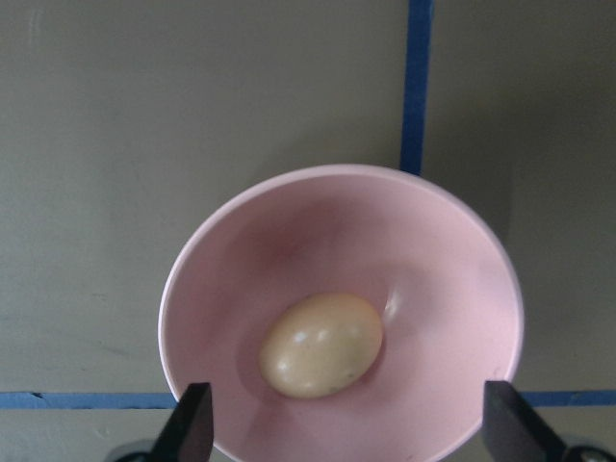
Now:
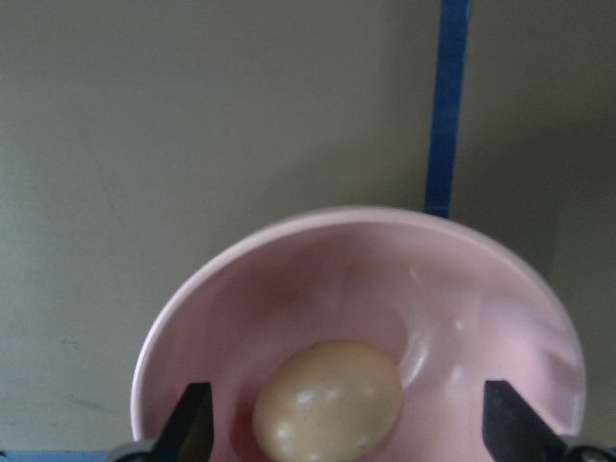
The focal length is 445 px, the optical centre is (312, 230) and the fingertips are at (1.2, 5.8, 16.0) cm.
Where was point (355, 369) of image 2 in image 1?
[342, 312]
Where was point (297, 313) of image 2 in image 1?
[294, 268]
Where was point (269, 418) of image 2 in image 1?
[271, 353]
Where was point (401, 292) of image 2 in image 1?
[381, 249]
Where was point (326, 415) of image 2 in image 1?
[320, 350]
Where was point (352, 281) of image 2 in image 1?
[340, 240]
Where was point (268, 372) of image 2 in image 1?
[270, 319]
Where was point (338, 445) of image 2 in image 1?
[329, 374]
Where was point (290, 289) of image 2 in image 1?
[287, 246]
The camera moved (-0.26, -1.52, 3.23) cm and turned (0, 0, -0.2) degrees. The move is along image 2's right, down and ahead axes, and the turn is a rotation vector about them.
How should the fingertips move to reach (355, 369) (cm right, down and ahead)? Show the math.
In image 1: (342, 312)
Lens distortion: small
Corrected for the turn = (342, 312) rotated by (0, 0, 0.2) degrees = (342, 312)
Disparity in y = 312 - 369 = -57 px
Pixels from centre = 312 - 230 = 82 px
Depth = (focal length * move down - pixels from centre * move ahead) / disparity = (445 * (-1.52) - 82 * 3.23) / (-57) = (-676.4 - 264.86) / (-57) = -941.26 / (-57) = 16.5 cm
Right of the camera = (x - centre x) * depth / focal length = (355 - 312) * 16.5 / 445 = 1.6 cm
Down from the camera = (y - centre y) * depth / focal length = (369 - 230) * 16.5 / 445 = 5.2 cm
From the fingertips = (right, down, depth) - fingertips = (1.6, 5.2, 16.5) - (1.2, 5.8, 16.0) = (0.4, -0.6, 0.5) cm
Is that point where the fingertips would close? maybe
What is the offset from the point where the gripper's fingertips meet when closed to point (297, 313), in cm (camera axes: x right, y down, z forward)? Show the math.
In image 1: (294, 268)
Lens distortion: small
Corrected for the turn = (294, 268) rotated by (0, 0, 0.2) degrees = (294, 268)
Disparity in y = 268 - 313 = -45 px
Pixels from centre = 268 - 230 = 38 px
Depth = (focal length * move down - pixels from centre * move ahead) / disparity = (445 * (-1.52) - 38 * 3.23) / (-45) = (-676.4 - 122.74) / (-45) = -799.14 / (-45) = 17.8 cm
Right of the camera = (x - centre x) * depth / focal length = (297 - 312) * 17.8 / 445 = -0.6 cm
Down from the camera = (y - centre y) * depth / focal length = (313 - 230) * 17.8 / 445 = 3.3 cm
From the fingertips = (right, down, depth) - fingertips = (-0.6, 3.3, 17.8) - (1.2, 5.8, 16.0) = (-1.8, -2.5, 1.8) cm
Is that point where the fingertips would close? no
